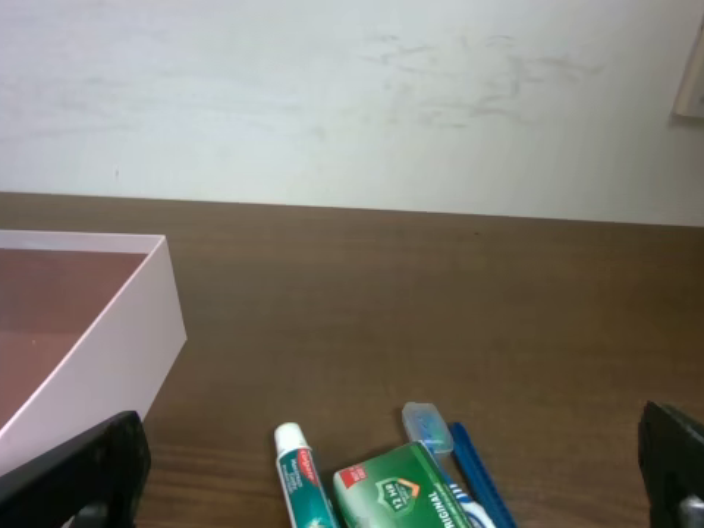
end effector lateral offset to the green packet - 7 mm right.
camera depth of the green packet - 240 mm.
